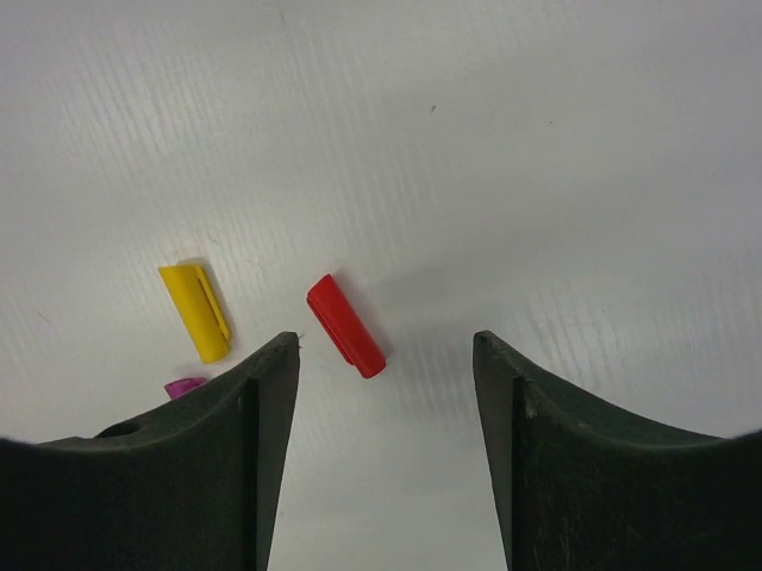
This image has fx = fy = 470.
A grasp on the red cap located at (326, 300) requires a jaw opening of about 0.012 meters.
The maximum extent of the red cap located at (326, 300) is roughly 0.041 meters.
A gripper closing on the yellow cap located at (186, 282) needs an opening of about 0.014 meters.
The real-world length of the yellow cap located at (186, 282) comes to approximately 0.039 meters.
